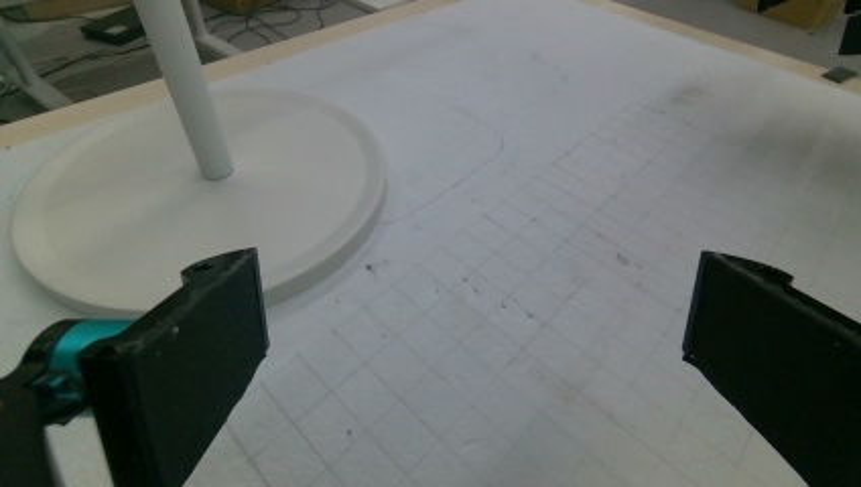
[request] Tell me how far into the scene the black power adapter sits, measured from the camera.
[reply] The black power adapter has a depth from the camera of 177.4 cm.
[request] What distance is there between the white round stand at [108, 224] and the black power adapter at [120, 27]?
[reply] The distance of the white round stand at [108, 224] from the black power adapter at [120, 27] is about 207.0 cm.
